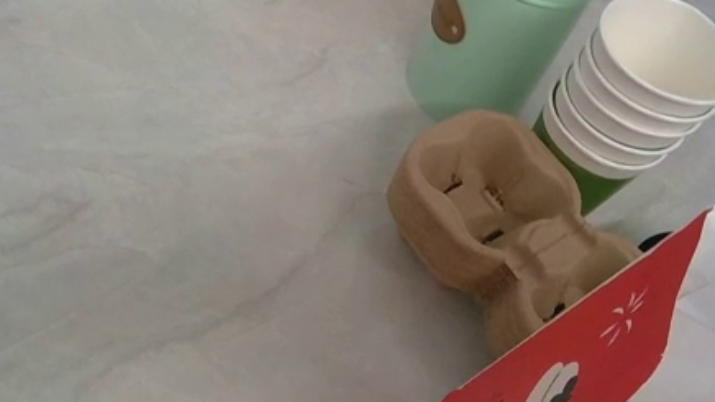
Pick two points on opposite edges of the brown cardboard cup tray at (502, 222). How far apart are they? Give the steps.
True size ~ 11.2 cm
Edges: (430, 272), (564, 169)
Size in pixels = sqrt((564 - 430)**2 + (272 - 169)**2) = 169 px
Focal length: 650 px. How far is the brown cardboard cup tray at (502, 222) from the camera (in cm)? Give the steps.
Depth = focal length * true size / size in pixels = 650 * 11.2 / 169 = 43.1 cm
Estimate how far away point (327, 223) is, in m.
0.47
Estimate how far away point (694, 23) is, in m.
0.39
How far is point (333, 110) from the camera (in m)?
0.53
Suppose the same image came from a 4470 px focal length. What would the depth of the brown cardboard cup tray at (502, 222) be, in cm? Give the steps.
Depth = focal length * true size / size in pixels = 4470 * 11.2 / 169 = 296.2 cm
